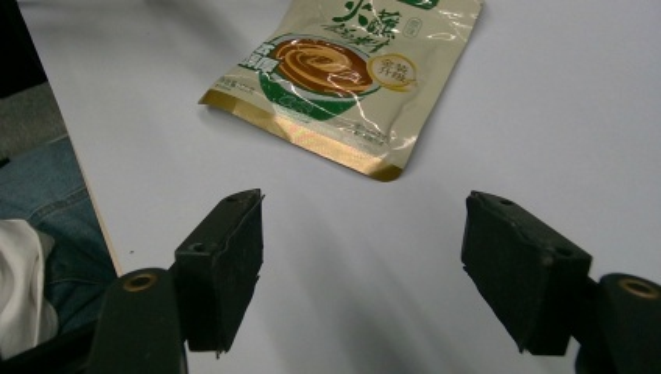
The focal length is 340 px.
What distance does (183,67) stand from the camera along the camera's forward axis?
9.04 inches

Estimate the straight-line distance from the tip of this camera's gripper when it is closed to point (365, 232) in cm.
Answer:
4.3

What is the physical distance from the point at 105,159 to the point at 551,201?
0.763 ft

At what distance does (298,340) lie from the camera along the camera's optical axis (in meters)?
0.132

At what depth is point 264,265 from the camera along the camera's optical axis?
0.149 m

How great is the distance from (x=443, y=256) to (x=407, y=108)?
79 millimetres

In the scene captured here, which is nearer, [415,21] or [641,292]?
[641,292]

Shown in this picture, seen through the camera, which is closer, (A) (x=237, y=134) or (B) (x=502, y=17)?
(A) (x=237, y=134)

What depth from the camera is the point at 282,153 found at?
0.181 metres

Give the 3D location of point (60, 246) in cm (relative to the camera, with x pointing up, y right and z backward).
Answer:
(-5.3, -23.8, -29.6)

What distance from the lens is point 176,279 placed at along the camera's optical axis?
67 millimetres

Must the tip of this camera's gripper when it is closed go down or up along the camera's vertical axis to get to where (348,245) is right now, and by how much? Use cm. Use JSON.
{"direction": "down", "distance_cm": 1.9}

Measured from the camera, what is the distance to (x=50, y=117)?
1175 millimetres

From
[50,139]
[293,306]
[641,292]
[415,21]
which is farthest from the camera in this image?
[50,139]

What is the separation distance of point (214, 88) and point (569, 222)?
7.48 inches

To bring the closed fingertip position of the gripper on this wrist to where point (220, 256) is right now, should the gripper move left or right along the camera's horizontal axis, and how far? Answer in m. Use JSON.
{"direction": "left", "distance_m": 0.031}

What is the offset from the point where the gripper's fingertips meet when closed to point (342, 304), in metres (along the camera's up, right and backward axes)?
(-0.041, -0.004, -0.025)

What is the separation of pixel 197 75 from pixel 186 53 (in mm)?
27

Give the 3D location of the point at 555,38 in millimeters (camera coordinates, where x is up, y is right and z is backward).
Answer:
(91, 138, -205)

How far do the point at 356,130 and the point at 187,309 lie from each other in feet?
0.401

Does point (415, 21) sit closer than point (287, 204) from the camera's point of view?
No

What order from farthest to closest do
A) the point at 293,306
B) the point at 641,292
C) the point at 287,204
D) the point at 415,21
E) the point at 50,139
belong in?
1. the point at 50,139
2. the point at 415,21
3. the point at 287,204
4. the point at 293,306
5. the point at 641,292

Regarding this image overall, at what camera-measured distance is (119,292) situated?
0.205ft

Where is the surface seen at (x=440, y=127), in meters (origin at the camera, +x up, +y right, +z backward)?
(0.032, 0.058, -0.179)

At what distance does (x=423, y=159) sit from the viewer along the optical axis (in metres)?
0.169

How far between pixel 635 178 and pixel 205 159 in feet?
0.685

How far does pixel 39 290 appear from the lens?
24.9 centimetres
